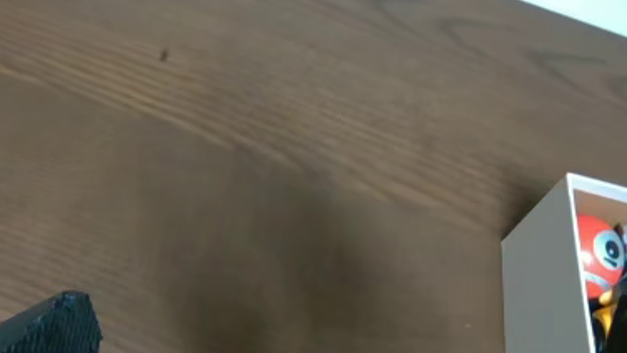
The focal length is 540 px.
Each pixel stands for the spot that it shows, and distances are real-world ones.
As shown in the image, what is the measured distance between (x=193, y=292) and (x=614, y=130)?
1.449 feet

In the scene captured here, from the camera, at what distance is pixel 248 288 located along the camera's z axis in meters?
0.383

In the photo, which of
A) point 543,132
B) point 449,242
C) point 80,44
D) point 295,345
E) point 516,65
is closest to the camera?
point 295,345

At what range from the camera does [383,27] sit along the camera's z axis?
22.05 inches

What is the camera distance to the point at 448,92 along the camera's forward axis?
52.4 cm

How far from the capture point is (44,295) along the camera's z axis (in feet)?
1.173

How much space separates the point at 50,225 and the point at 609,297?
381mm

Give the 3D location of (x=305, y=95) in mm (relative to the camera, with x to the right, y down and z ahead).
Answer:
(-7, -74, 488)

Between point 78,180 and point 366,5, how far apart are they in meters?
0.341

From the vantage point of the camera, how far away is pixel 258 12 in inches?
21.23

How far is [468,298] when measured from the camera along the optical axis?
0.407 metres

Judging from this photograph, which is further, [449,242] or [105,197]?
[449,242]

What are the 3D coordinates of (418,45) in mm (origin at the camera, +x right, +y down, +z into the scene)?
(110, -137, 553)

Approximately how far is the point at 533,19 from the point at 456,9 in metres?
0.100

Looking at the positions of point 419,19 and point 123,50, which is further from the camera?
point 419,19

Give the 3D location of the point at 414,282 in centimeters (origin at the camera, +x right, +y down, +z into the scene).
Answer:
(7.6, 7.8, 40.7)

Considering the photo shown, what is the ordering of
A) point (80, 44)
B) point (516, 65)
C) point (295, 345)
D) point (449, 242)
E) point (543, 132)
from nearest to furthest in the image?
point (295, 345) < point (449, 242) < point (80, 44) < point (543, 132) < point (516, 65)

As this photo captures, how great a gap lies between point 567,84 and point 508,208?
19.9 cm

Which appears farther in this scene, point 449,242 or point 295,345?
point 449,242

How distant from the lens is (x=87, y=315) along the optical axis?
4.40 inches

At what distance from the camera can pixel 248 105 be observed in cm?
47.0

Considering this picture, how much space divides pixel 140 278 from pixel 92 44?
225 millimetres

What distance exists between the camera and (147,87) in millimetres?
462
